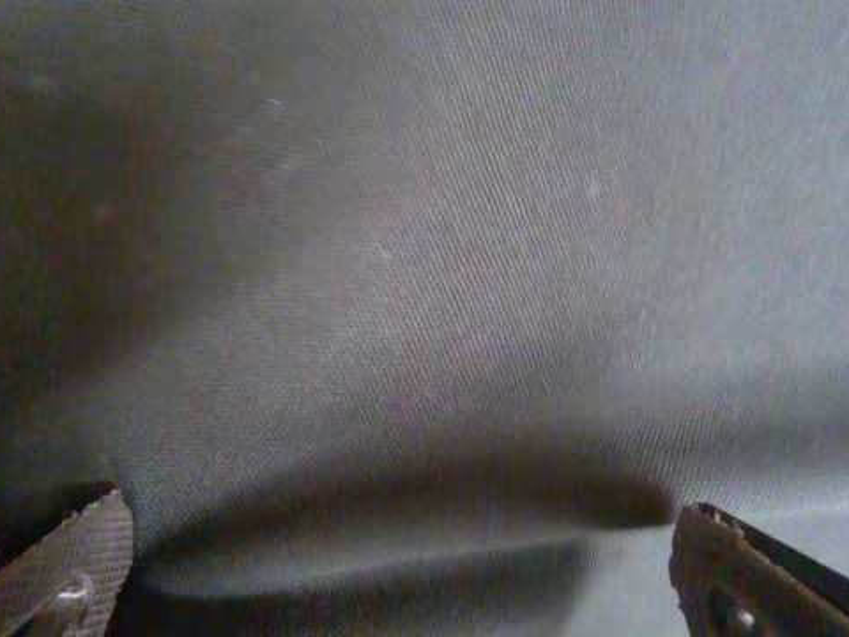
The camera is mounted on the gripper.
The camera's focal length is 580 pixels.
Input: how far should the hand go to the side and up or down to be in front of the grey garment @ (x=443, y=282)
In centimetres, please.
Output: 0.8 centimeters right; 3.4 centimeters up
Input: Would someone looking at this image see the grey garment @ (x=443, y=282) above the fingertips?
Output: yes
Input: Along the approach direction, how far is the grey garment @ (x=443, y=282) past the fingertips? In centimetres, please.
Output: 2.4 centimeters
